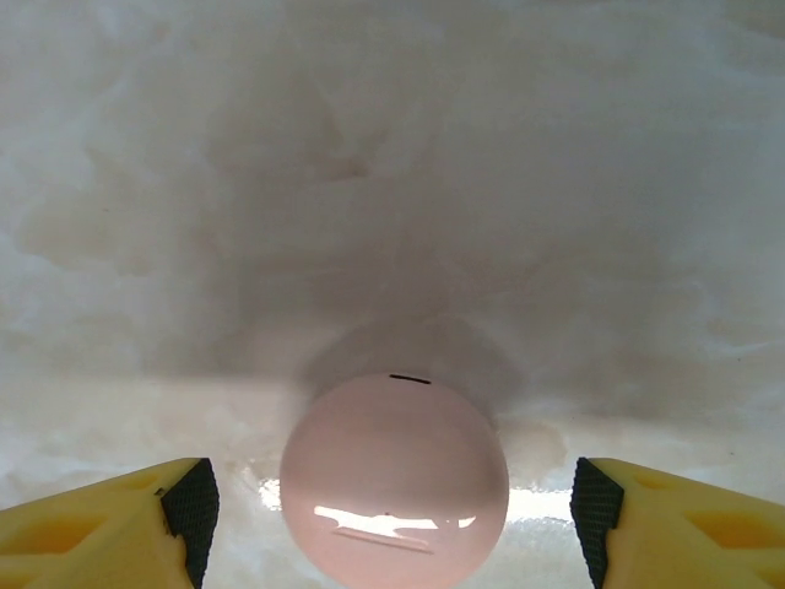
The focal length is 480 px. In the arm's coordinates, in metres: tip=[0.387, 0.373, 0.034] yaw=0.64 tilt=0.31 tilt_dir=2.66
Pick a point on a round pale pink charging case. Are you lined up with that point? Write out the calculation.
Round pale pink charging case: pixel (396, 493)
Spot straight below the gripper: (396, 479)
Offset right in the picture ≈ 0.000 m
Offset up in the picture ≈ -0.004 m
Picture right, in the arm's axes = (cos(yaw), sin(yaw)) = (cos(0.64), sin(0.64)) = (0.802, 0.597)
Picture up, in the arm's axes = (-sin(yaw), cos(yaw)) = (-0.597, 0.802)
Move = offset right * picture right + offset up * picture up = 0.000 * (0.802, 0.597) + (-0.004) * (-0.597, 0.802) = (0.002, -0.003) m
New position = tip + move = (0.387, 0.373) + (0.002, -0.003) = (0.389, 0.370) m
Distance to move = sqrt(0.002^2 + (-0.003)^2) = 0.004 m
Lined up (within 0.02 m)? 0.004 < 0.02, so yes
